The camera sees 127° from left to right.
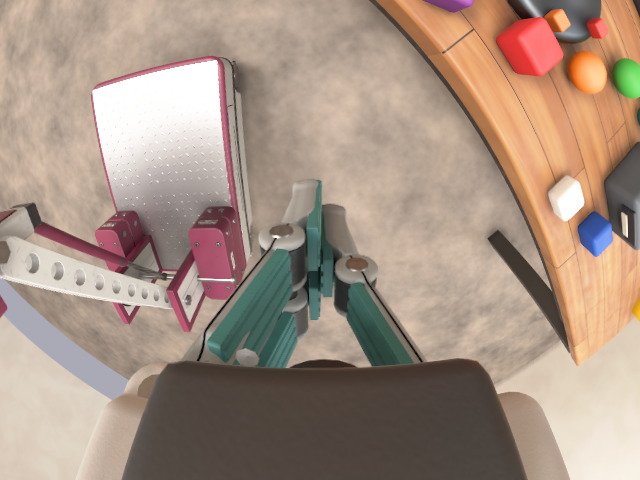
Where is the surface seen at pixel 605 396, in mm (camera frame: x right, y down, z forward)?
(2237, 1226, 1202)

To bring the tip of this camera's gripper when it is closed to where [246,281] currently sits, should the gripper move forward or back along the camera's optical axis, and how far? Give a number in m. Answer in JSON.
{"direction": "back", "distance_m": 0.062}

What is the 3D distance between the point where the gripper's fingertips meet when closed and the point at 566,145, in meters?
0.420

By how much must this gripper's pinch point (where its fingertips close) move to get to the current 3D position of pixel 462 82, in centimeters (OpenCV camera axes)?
(16.8, -18.4, 14.3)

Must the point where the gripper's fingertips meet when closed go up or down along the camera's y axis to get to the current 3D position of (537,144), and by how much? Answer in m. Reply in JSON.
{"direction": "up", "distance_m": 0.129}

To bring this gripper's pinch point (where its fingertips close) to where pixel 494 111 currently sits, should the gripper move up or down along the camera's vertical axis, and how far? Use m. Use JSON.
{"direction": "up", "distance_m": 0.156}

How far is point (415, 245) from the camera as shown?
1.311 metres

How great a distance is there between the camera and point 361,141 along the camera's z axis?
1.063m

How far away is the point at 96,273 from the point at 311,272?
1.904 ft

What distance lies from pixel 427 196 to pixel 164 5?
1.365 m

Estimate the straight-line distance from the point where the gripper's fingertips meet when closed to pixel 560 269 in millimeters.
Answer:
546

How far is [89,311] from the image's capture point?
1.618 meters

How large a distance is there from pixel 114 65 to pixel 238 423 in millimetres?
1414

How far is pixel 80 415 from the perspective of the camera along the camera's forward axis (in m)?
2.033

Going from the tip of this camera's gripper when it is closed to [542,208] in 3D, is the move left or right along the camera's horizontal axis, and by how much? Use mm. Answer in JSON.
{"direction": "right", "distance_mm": 345}

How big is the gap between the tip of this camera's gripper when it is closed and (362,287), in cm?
4.9

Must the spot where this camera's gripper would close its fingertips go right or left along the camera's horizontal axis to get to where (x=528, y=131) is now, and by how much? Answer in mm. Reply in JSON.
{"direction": "right", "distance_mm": 277}

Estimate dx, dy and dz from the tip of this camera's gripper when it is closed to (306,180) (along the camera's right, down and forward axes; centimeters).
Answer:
(-0.6, -2.5, -0.4)

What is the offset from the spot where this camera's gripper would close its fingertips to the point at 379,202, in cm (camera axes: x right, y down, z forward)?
(25.3, -15.7, 106.5)

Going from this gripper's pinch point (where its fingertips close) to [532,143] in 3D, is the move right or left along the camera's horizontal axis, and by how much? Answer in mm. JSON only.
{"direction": "right", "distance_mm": 289}
